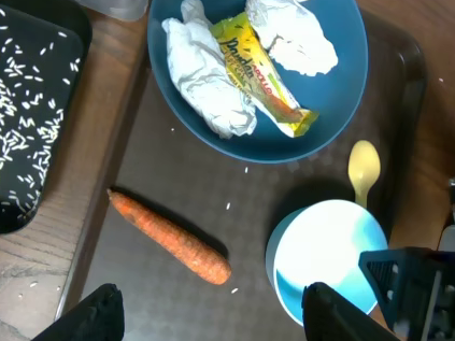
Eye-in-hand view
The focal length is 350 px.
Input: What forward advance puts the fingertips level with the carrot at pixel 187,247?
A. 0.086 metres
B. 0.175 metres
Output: B
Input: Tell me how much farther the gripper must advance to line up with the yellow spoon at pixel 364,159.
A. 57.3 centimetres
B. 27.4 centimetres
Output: B
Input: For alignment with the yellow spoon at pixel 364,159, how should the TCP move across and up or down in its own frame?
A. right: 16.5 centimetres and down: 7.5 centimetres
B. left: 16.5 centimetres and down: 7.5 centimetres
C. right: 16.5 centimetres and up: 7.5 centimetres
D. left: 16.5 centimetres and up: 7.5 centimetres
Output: A
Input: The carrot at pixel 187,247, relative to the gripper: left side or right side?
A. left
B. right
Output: A
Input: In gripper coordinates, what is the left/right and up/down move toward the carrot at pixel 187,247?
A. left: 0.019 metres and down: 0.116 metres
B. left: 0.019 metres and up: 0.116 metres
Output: A
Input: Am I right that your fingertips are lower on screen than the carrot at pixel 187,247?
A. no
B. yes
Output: B
